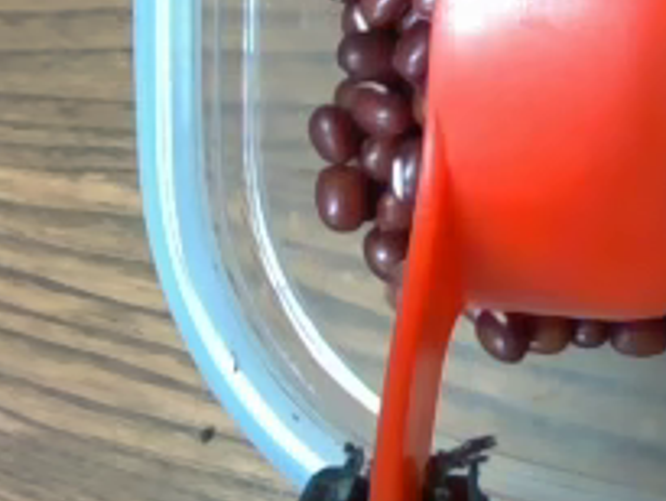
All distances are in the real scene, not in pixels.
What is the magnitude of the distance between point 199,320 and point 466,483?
0.034 metres

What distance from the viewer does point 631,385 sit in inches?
6.58

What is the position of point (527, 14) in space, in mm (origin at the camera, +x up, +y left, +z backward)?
(19, -16, -82)

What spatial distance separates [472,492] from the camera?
8.7 cm

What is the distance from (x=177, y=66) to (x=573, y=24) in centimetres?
4.3

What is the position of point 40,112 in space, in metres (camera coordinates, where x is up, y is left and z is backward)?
(0.028, 0.057, -0.210)

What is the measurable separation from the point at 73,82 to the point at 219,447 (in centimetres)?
7.5

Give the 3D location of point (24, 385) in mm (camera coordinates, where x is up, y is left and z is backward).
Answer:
(-27, 62, -224)

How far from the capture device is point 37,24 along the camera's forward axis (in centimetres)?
20.7

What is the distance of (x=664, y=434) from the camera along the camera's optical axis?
6.55 inches

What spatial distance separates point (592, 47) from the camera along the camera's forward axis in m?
0.081

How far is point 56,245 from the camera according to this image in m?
0.214

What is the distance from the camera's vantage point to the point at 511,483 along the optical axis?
0.589ft

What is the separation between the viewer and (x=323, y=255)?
18.0cm

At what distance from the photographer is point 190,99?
0.353 feet
